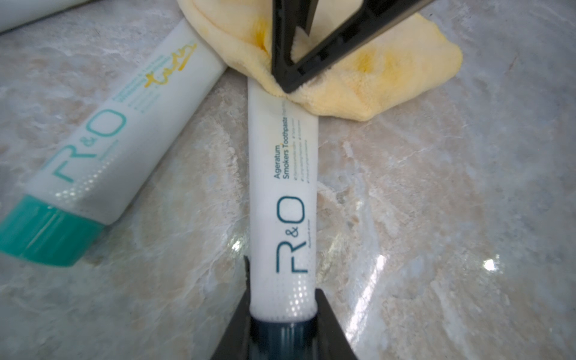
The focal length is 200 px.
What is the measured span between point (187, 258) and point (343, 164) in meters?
0.10

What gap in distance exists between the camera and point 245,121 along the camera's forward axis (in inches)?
4.96

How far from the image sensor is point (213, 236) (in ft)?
0.34

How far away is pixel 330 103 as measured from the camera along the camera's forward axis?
0.11 m

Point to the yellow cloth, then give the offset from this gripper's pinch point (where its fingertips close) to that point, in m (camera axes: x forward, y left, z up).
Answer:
[379,78], offset (0.029, -0.058, 0.109)

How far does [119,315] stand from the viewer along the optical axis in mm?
92

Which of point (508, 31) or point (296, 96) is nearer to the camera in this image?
point (296, 96)

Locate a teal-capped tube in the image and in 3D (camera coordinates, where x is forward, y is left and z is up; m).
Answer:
(109, 140), at (0.087, 0.076, 0.016)

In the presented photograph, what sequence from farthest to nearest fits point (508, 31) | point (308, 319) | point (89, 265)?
point (508, 31) > point (89, 265) > point (308, 319)

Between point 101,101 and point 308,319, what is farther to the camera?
point 101,101

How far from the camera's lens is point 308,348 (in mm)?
64

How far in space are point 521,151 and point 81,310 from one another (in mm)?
273

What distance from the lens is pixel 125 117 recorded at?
0.09 m

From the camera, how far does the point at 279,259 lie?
78 mm

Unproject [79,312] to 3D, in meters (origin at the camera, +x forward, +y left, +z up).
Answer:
(0.091, 0.093, -0.056)

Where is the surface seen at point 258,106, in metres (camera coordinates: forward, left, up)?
(0.109, 0.015, 0.037)

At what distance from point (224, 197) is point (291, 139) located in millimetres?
47

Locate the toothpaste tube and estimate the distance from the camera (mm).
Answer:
(281,193), 89 mm

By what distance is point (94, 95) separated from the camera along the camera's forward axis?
0.12 m

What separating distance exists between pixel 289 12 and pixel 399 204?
4.42 inches
